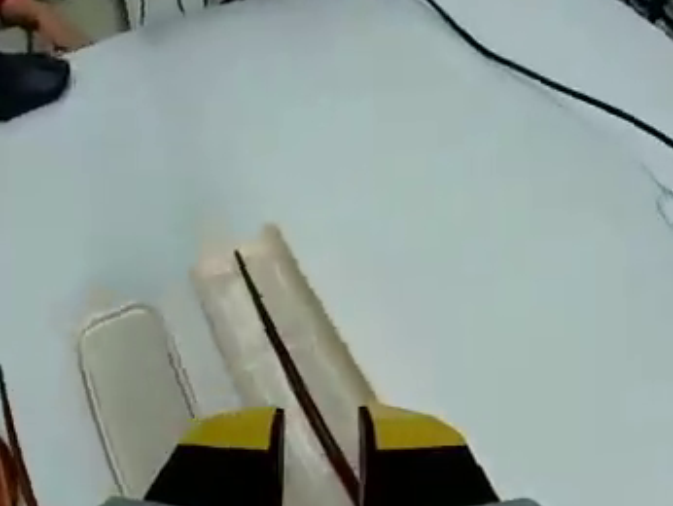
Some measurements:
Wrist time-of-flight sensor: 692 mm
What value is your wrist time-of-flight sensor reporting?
692 mm

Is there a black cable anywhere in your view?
Yes, there is a black cable in the upper right.

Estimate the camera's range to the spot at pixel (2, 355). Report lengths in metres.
0.18 meters

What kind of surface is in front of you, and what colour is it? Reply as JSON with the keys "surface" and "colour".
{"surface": "tabletop", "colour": "white"}

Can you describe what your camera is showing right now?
Your gripper's yellow and black fingers are at the bottom of the view, above a pale, long container with a thin dark stick lying in it. A flat, pale piece with rounded corners lies to its left, and another dark stick shows at the left edge. A black cable runs across the upper right, and part of a person's arm is visible in the upper left corner.

